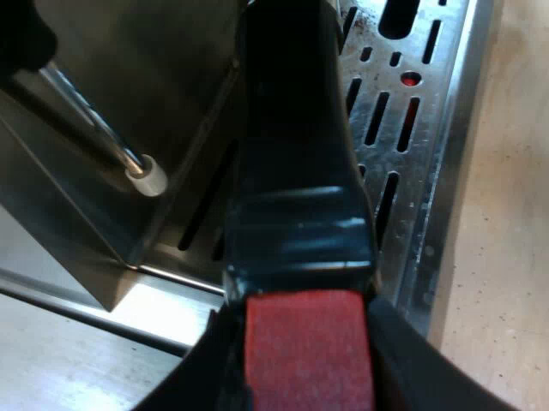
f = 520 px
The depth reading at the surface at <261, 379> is 81mm.
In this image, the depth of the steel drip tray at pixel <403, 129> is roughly 255mm.
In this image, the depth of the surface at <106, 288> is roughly 215mm.
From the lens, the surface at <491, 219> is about 285mm away.
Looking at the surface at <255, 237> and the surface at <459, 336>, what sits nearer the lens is the surface at <255, 237>.
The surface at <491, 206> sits 290mm from the camera.
